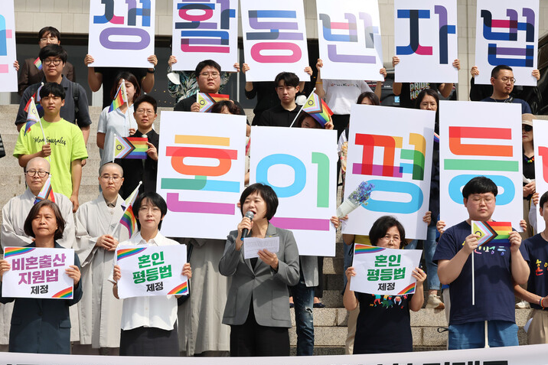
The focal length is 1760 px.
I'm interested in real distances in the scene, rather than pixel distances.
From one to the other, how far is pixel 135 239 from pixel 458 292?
236 cm

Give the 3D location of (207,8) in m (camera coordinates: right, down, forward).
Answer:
(-0.76, -1.97, 20.01)

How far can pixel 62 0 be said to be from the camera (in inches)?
1365

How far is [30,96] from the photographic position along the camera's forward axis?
18.3 meters

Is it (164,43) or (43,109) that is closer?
(43,109)

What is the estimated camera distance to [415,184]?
15516 mm

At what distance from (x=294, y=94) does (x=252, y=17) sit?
2.13 m

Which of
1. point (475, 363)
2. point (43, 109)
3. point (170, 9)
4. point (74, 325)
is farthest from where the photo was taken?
point (170, 9)

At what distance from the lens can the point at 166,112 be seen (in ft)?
49.6

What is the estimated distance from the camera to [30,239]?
14.0 metres

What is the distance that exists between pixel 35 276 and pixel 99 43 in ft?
24.8

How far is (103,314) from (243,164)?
1.96 meters

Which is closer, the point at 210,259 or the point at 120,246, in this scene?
the point at 120,246

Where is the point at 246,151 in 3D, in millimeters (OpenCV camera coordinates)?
(-269, -311, 17453)

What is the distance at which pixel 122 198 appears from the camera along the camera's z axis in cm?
1526

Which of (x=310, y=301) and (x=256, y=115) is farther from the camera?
(x=256, y=115)

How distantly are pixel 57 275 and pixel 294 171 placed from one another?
3.37m

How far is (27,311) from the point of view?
40.9 feet

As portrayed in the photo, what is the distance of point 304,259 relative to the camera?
14626 mm

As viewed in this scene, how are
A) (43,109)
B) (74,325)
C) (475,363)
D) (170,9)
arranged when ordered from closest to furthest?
(475,363)
(74,325)
(43,109)
(170,9)

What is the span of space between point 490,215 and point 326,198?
8.01 feet

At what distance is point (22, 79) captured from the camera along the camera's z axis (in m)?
21.1

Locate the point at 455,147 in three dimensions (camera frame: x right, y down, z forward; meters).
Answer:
(1.60, -0.31, 15.58)
